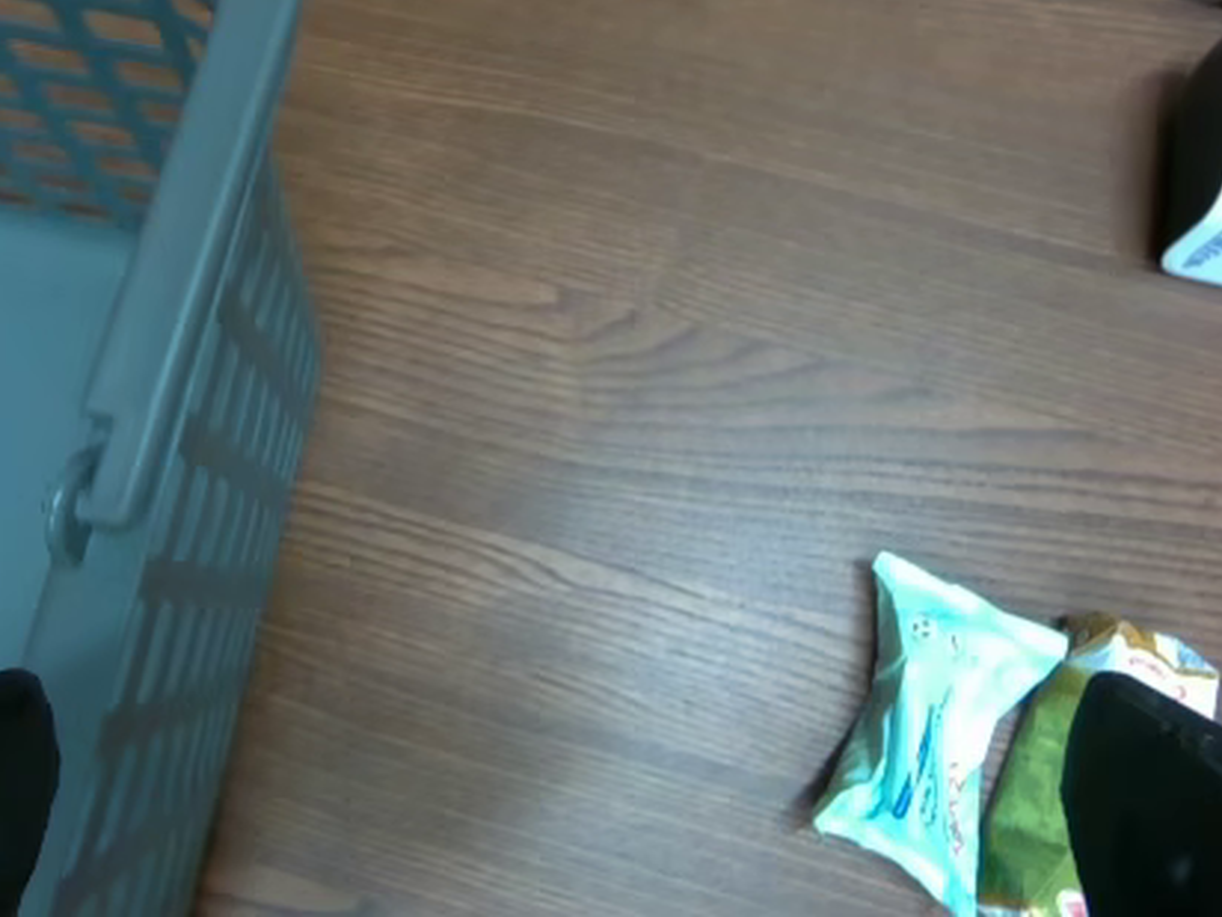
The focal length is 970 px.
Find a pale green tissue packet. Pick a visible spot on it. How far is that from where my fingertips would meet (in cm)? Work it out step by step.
Where the fingertips would meet: pixel (535, 728), depth ~ 9.5 cm
Pale green tissue packet: pixel (965, 654), depth ~ 40.5 cm
Forward = object depth - fingertip depth = 40.5 - 9.5 = 31.0 cm
Right of the fingertips ~ 17.9 cm
Down from the fingertips ~ 7.9 cm
Straight-line distance = sqrt(forward**2 + right**2 + down**2) = sqrt(31.0**2 + 17.9**2 + 7.9**2) = 36.7 cm
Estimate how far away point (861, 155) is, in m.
0.495
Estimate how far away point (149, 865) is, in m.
0.306
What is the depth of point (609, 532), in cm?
44.6
